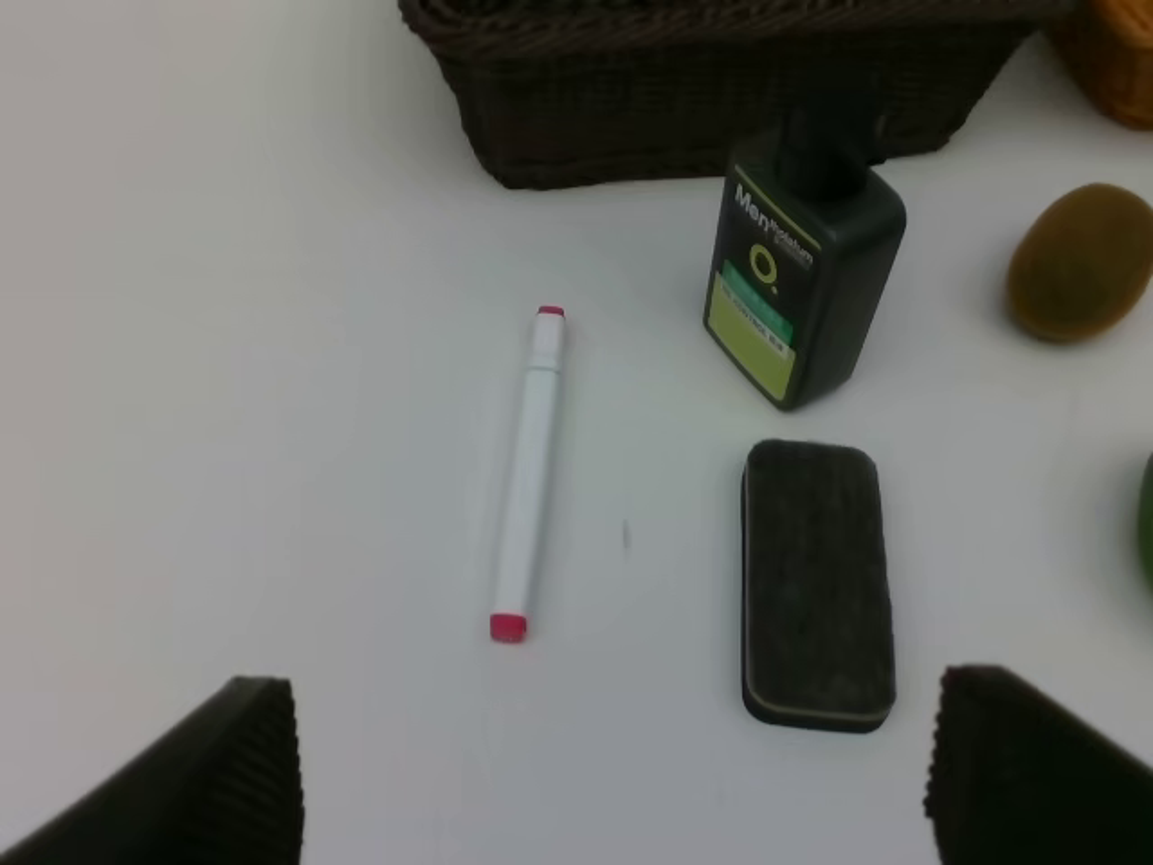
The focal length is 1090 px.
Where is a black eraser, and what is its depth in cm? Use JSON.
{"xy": [818, 671], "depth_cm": 36.5}
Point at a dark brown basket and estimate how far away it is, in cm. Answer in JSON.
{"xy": [579, 91], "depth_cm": 46.7}
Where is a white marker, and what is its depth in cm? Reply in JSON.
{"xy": [526, 494], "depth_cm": 41.5}
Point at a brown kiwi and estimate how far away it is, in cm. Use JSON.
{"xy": [1083, 262], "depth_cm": 45.5}
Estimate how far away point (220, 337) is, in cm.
46.0
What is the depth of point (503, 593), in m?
0.388
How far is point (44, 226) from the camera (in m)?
0.494
